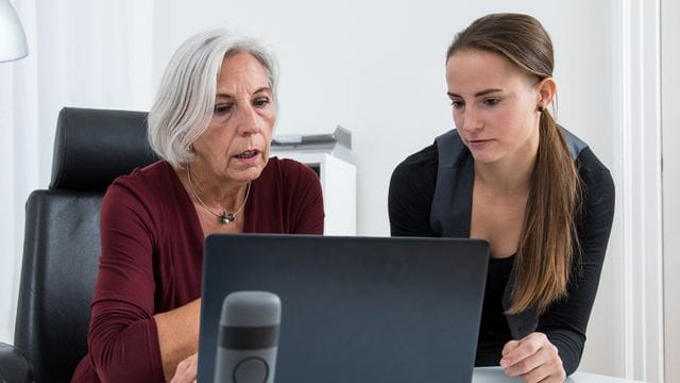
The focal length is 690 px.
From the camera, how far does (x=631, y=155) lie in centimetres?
222

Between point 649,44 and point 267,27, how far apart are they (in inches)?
56.8

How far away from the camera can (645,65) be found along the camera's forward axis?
7.23 feet

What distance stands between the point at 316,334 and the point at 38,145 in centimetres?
183

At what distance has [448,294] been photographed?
2.02 feet

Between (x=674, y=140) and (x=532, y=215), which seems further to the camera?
(x=674, y=140)

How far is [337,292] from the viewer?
23.0 inches

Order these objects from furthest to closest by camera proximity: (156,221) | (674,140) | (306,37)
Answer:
(306,37) → (674,140) → (156,221)

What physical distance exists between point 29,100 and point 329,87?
3.63 ft

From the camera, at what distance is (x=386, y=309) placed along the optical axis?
1.97ft

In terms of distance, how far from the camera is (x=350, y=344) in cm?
60

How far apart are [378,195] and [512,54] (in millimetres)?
1441

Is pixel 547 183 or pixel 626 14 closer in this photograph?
pixel 547 183

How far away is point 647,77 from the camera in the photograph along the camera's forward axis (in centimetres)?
220

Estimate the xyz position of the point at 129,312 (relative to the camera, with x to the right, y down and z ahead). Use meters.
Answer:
(-0.32, 0.18, 1.03)

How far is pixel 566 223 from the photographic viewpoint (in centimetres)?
124

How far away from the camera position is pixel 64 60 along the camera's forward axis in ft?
7.39

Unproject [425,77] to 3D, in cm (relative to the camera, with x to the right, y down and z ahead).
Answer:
(32, -43, 256)

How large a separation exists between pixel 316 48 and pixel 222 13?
1.47 ft

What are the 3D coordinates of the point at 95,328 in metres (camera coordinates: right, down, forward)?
(-0.36, 0.20, 1.01)

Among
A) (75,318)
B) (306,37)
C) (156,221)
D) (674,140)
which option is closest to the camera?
(156,221)

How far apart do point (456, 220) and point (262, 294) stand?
101cm

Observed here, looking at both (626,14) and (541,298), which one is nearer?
(541,298)
